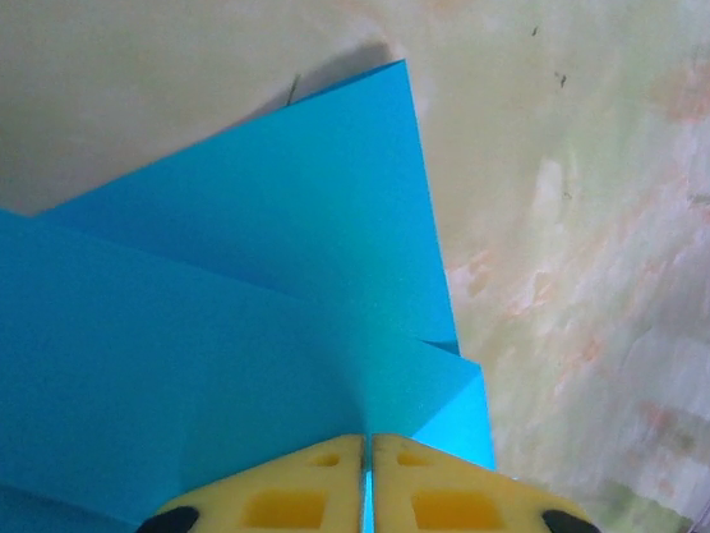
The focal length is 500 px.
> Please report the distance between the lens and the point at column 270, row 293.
Estimated at 6.8 centimeters.
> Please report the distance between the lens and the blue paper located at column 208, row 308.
Estimated at 6.4 centimeters.
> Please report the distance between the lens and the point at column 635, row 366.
Estimated at 20.1 centimeters.
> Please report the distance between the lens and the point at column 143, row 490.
Estimated at 6.3 centimeters.
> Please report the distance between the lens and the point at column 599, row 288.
Estimated at 15.7 centimeters.
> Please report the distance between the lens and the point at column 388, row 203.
Estimated at 8.3 centimeters.
